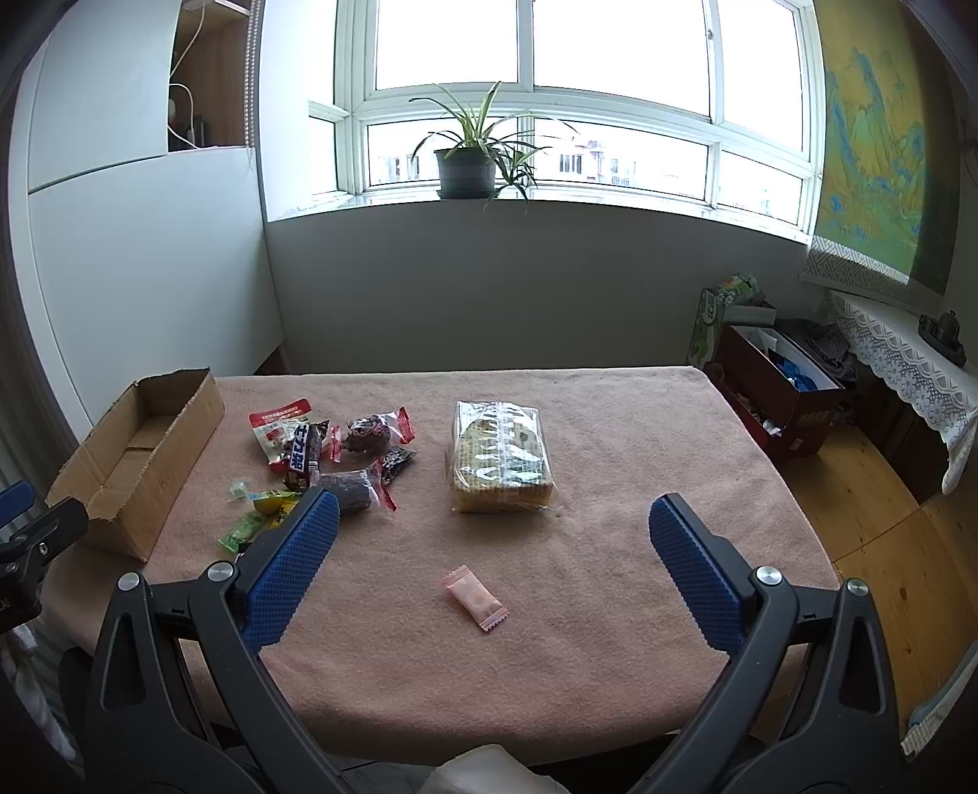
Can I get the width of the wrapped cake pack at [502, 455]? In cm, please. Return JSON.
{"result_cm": 8.1}

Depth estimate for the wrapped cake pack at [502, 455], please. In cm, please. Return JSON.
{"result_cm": 30.1}

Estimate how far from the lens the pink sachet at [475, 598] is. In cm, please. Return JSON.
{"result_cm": 22.1}

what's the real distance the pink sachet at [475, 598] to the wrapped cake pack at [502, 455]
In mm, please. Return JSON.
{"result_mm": 118}

